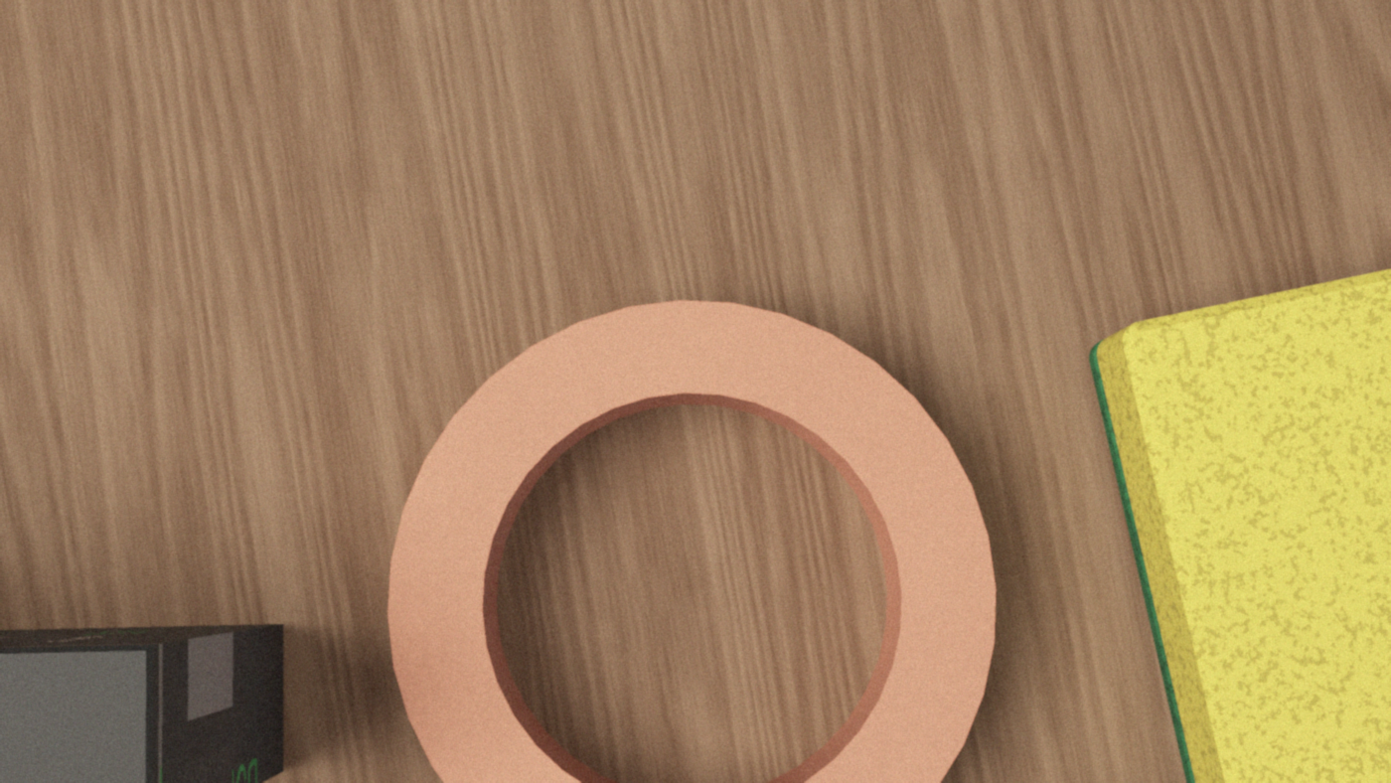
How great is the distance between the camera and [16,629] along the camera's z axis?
34.7 cm

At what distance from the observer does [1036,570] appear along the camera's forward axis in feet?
1.145

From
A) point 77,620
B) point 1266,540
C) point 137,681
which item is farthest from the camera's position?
point 77,620

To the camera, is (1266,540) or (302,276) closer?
(1266,540)

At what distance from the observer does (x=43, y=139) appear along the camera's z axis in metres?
0.356

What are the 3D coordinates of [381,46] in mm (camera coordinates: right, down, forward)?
(-63, -69, 358)

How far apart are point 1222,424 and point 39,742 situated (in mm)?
204

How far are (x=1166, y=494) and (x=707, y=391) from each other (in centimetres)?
8.4

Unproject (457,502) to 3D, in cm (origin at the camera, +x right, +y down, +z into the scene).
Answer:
(-4.3, 2.0, 32.6)

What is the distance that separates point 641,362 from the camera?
1.078 ft

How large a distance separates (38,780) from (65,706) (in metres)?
0.011

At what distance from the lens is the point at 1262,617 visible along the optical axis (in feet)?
1.043

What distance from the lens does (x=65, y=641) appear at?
0.283 meters

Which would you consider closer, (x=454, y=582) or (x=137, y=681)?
(x=137, y=681)

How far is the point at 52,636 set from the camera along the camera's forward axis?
30.6 centimetres

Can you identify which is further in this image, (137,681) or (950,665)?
(950,665)

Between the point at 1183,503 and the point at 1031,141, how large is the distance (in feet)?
0.268

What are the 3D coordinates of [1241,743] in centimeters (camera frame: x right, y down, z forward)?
(9.6, 6.2, 31.6)

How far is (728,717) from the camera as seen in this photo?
34.6cm

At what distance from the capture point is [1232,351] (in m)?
0.322

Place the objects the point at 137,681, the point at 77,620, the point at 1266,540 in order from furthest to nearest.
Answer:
the point at 77,620 > the point at 1266,540 > the point at 137,681

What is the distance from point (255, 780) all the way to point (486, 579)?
5.4cm

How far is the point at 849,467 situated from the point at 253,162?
0.133m
